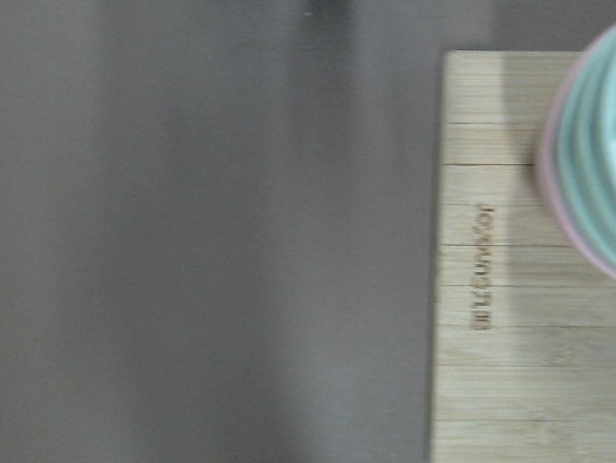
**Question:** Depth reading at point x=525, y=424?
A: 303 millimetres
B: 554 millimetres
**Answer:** A

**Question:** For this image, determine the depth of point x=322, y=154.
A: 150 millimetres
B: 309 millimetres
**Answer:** B

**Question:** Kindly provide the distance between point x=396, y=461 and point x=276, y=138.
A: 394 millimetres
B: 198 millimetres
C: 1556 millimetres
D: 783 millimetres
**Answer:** B

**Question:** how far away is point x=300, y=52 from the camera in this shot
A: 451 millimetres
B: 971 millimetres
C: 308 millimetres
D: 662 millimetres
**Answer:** C

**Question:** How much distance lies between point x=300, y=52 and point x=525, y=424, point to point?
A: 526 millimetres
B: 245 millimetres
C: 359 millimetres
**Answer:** B

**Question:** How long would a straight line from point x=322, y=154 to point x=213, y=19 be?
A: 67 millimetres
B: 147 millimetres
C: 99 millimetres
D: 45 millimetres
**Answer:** C

